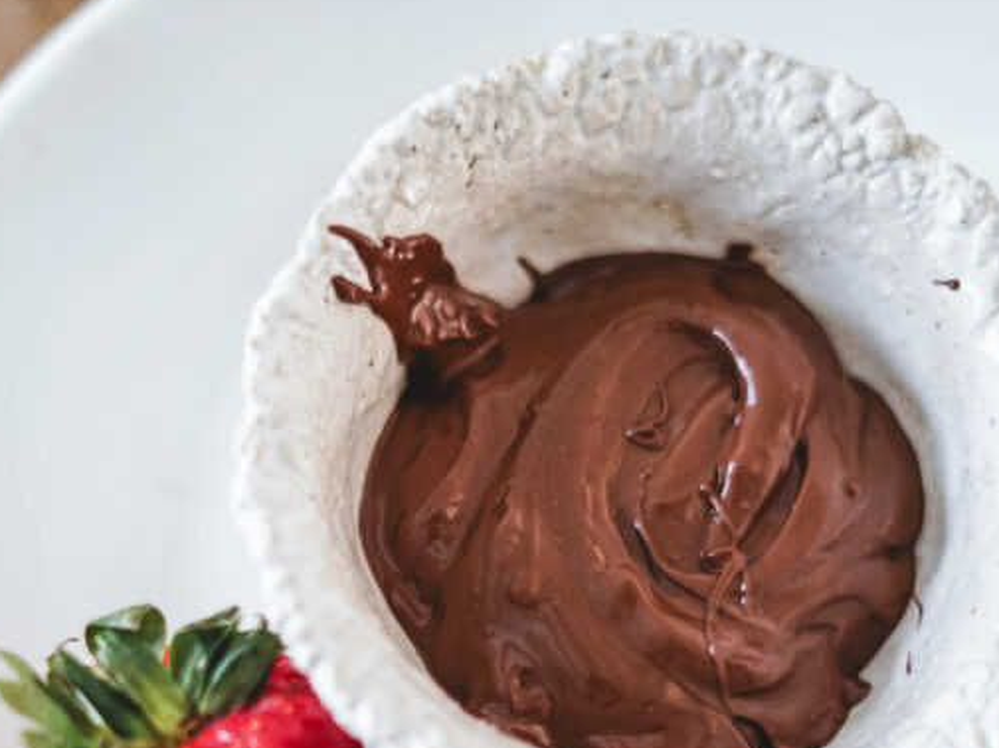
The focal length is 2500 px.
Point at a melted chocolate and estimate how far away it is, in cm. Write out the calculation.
Position in the image: (634, 507)
Edge pixels: (339, 276), (865, 685)
Size in the image = √((865 − 339)² + (685 − 276)²) = 666 px
Real size ≈ 8.6 cm
Depth = focal length × real size ÷ size in the image = 2500 × 8.6 ÷ 666 = 32.3 cm
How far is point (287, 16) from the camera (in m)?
0.365
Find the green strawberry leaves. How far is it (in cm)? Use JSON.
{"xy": [129, 701], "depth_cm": 29.5}
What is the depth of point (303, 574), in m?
0.297
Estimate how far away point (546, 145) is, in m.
0.322
